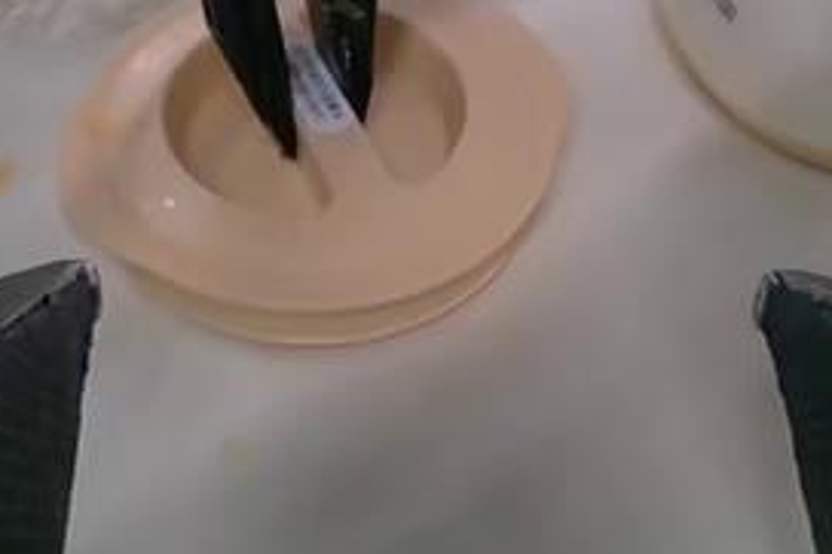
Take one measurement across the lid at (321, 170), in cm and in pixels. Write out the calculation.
Actual span ≈ 13.5 cm
Edge pixels: (64, 204), (564, 139)
Span in pixels = √((564 − 64)² + (204 − 139)²) = 504 px
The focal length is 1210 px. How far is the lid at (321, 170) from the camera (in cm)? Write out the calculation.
Distance from the camera = focal length × actual span ÷ span in pixels = 1210 × 13.5 ÷ 504 = 32.4 cm
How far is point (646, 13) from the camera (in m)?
0.378
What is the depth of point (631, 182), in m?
0.333
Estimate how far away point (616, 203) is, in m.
0.328
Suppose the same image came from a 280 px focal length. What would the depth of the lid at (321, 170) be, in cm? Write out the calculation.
Distance from the camera = focal length × actual span ÷ span in pixels = 280 × 13.5 ÷ 504 = 7.5 cm
